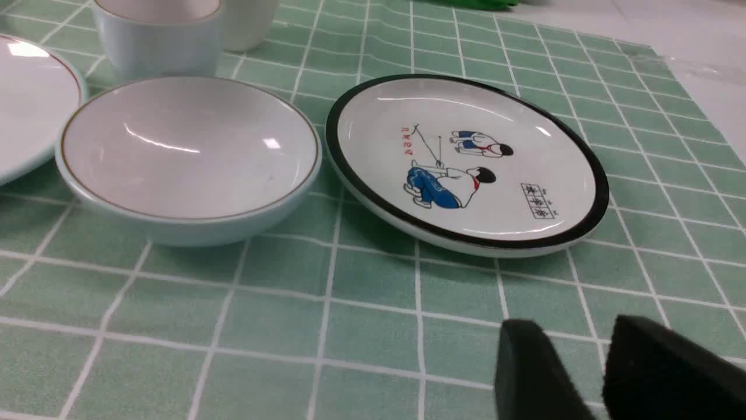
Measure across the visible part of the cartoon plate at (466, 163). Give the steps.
Real size ≈ 17.3 cm
Opposite edges: (326, 124), (606, 209)
Size in the image = √((606 − 326)² + (209 − 124)²) = 293 px
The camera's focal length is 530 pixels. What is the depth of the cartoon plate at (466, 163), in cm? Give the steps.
Distance = focal length × real size ÷ size in the image = 530 × 17.3 ÷ 293 = 31.3 cm
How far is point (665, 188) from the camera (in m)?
0.368
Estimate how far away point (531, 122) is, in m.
0.381
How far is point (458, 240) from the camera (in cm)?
26.6
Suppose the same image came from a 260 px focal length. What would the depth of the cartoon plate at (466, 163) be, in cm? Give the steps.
Distance = focal length × real size ÷ size in the image = 260 × 17.3 ÷ 293 = 15.4 cm
